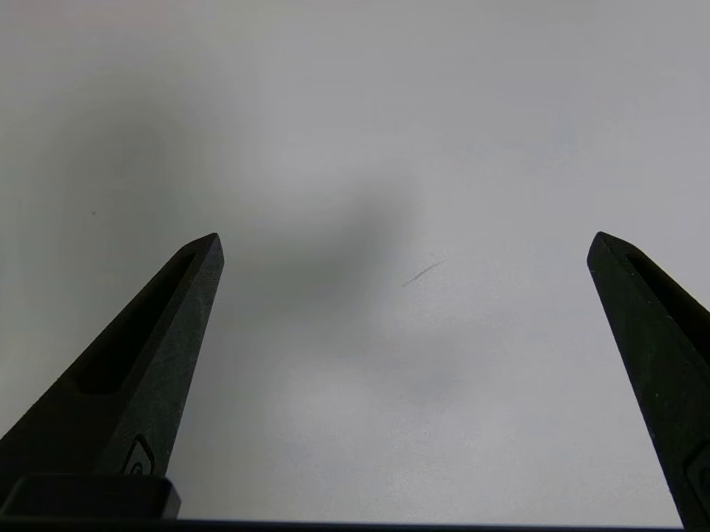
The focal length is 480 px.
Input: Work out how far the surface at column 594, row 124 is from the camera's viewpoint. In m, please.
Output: 0.255m
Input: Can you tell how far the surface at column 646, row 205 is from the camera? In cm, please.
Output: 25.5cm
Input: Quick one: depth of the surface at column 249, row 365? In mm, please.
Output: 230mm
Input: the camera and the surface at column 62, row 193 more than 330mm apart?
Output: No
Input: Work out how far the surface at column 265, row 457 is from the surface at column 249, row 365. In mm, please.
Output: 44mm
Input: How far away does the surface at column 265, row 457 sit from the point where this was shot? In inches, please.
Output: 9.0in
